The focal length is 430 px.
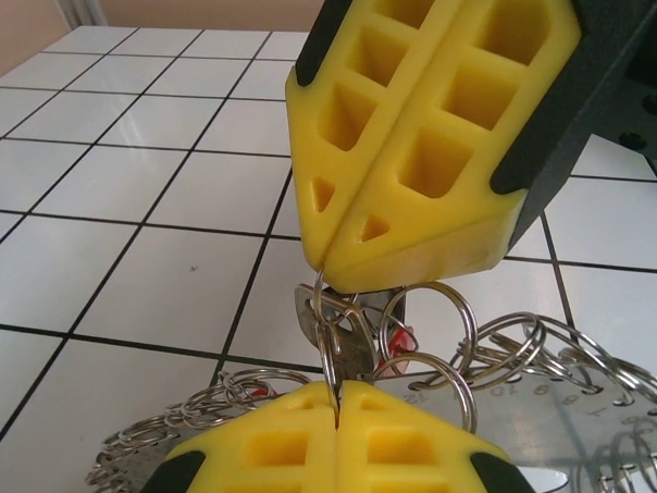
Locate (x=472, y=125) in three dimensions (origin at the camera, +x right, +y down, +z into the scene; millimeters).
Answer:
(23, -20, 69)

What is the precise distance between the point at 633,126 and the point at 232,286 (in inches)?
9.22

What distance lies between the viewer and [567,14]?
2.49 inches

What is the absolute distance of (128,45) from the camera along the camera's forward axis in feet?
1.910

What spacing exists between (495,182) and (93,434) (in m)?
0.238

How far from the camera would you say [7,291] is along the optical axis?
28.9 centimetres

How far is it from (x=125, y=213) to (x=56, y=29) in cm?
49.6

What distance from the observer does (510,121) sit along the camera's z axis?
67mm

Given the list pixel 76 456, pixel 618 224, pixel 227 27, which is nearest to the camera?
pixel 76 456

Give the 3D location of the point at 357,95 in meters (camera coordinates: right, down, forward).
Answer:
(0.005, -0.028, 0.079)

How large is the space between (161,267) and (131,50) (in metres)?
0.412

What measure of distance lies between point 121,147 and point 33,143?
0.304 feet

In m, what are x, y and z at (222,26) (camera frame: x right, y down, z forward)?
(-0.163, -0.337, 0.658)

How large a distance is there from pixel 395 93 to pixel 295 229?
25.0 cm

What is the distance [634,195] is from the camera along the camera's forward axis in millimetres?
332

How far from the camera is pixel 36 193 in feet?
1.192

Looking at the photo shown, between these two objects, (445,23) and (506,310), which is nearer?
(445,23)

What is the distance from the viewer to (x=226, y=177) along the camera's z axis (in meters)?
0.367

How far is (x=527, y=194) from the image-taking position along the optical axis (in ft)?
0.216

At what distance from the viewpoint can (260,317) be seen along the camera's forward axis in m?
0.267

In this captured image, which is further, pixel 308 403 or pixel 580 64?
pixel 308 403

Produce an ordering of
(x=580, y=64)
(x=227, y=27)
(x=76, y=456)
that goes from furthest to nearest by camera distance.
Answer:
1. (x=227, y=27)
2. (x=76, y=456)
3. (x=580, y=64)

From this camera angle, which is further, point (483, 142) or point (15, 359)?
point (15, 359)
